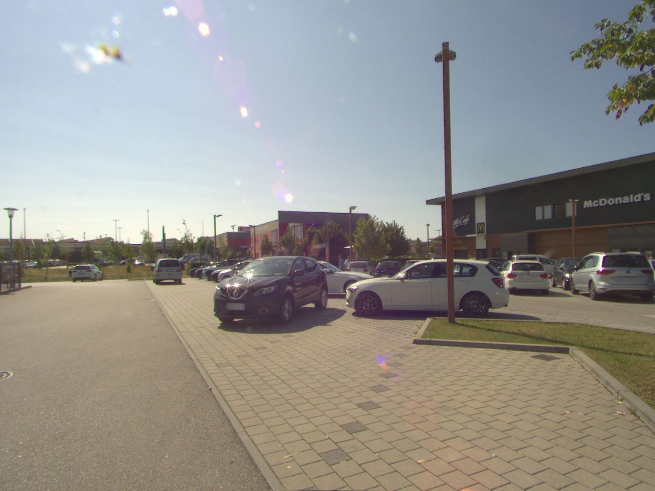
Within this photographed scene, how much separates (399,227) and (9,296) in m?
49.1

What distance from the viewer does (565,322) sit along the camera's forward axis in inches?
344

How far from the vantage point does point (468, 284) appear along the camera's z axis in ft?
32.5

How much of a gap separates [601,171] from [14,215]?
43631 millimetres

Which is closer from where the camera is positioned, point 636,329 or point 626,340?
point 626,340

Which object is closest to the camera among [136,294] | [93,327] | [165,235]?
[93,327]

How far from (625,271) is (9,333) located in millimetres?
17337

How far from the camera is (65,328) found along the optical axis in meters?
8.94

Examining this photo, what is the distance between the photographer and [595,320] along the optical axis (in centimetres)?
966

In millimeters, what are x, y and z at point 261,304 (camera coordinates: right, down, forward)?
(-1476, 1269, 8949)

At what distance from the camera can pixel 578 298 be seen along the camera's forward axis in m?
15.6

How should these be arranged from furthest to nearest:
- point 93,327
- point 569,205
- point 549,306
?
point 569,205
point 549,306
point 93,327

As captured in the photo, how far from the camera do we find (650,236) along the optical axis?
3278 cm

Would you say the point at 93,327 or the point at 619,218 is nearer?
the point at 93,327

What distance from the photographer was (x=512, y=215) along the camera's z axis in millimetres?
46124

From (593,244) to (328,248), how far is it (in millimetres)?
25477

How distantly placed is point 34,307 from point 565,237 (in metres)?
43.3

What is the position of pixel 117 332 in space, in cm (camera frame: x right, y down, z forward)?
(-442, 178, 845)

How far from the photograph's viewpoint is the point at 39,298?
1552cm

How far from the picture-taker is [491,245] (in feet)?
160

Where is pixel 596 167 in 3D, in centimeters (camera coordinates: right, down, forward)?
(2412, -674, 3606)

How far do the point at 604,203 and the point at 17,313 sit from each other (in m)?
43.2

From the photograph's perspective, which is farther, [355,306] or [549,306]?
[549,306]
